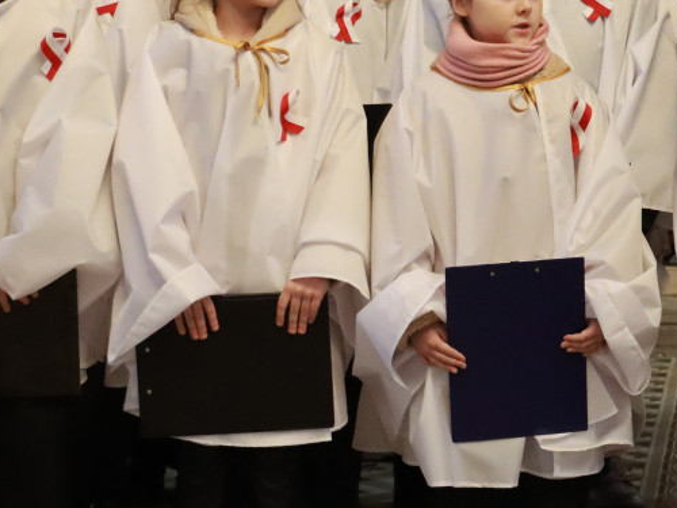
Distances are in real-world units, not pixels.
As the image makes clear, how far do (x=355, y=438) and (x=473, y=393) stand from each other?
2.14ft

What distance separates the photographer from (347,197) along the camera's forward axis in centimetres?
726

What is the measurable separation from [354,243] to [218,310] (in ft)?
1.10

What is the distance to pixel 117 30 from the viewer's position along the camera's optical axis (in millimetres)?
8063

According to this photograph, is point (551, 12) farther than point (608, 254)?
Yes

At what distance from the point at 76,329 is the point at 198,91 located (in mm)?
575

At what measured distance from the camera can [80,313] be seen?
746 cm

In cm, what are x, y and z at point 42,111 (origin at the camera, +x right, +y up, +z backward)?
(-64, 31, -730)

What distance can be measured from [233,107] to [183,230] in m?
0.31

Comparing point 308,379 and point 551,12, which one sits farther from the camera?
point 551,12

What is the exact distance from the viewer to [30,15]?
749cm

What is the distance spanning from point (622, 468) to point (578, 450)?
342cm

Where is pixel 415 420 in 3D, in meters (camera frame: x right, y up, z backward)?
(0.16, -0.35, -7.16)

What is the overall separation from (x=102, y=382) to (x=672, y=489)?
2410mm

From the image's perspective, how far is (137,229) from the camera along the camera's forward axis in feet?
23.5

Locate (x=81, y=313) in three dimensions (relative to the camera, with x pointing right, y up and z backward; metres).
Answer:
(-0.56, -0.13, -7.48)

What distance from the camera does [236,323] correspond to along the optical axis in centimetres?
710

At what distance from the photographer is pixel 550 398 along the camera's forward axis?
7017 millimetres

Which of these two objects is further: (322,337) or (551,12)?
(551,12)

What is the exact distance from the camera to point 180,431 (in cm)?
710

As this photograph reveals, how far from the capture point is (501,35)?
23.5 ft
